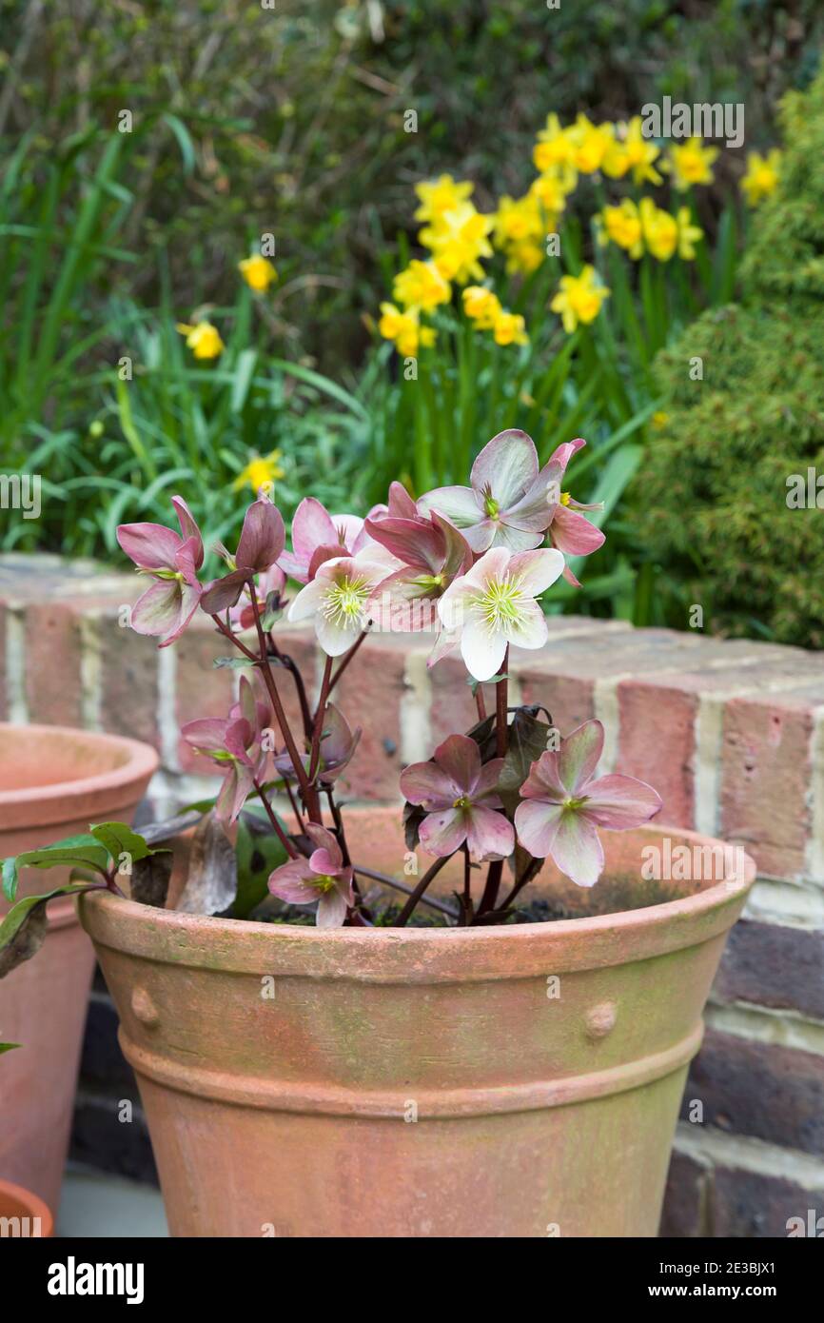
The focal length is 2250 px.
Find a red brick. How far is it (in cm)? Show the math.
Location: (767, 779)
Edge pixels: (763, 698), (773, 875)
Size in the image = sqrt((773 - 763)^2 + (875 - 698)^2) = 177 px
Real size: about 11.8 cm
Distance from the camera = focal length * real size / size in the image = 2250 * 11.8 / 177 = 150.0 cm
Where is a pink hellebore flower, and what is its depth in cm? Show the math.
Location: (578, 804)
Edge pixels: (557, 864), (602, 726)
Size in the image = sqrt((602 - 557)^2 + (864 - 726)^2) = 145 px
Real size: about 7.8 cm
Distance from the camera = focal length * real size / size in the image = 2250 * 7.8 / 145 = 121.0 cm
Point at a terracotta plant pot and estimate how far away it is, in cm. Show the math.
Location: (420, 1058)
Edge pixels: (139, 1079), (700, 1037)
Size in the image = sqrt((700 - 139)^2 + (1079 - 1037)^2) = 563 px
Real size: about 30.8 cm
Distance from the camera = focal length * real size / size in the image = 2250 * 30.8 / 563 = 123.1 cm
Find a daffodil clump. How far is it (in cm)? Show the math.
Location: (541, 224)
Edge pixels: (382, 307), (775, 152)
Size in the image = sqrt((775 - 382)^2 + (307 - 152)^2) = 422 px
Real size: about 41.1 cm
Distance from the camera = focal length * real size / size in the image = 2250 * 41.1 / 422 = 219.1 cm
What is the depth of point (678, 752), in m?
1.54
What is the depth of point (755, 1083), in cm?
152.5
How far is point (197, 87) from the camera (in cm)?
276.2
